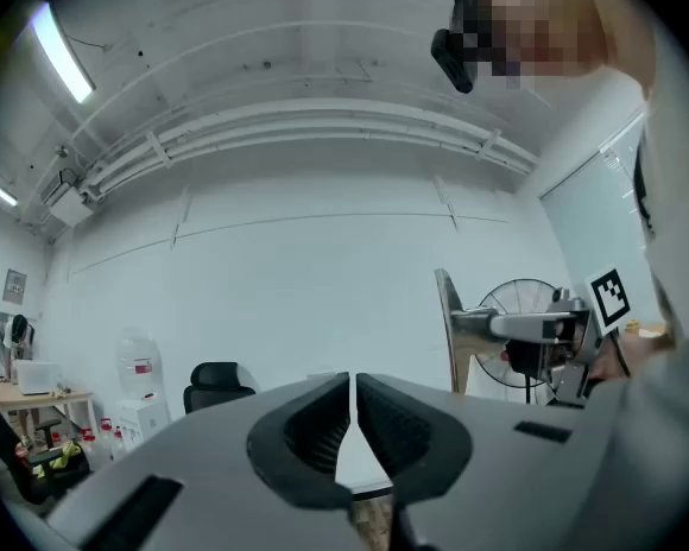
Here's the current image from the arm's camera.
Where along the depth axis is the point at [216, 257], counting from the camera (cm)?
121 cm
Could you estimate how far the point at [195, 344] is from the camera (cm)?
100 cm
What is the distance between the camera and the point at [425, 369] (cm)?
104 cm
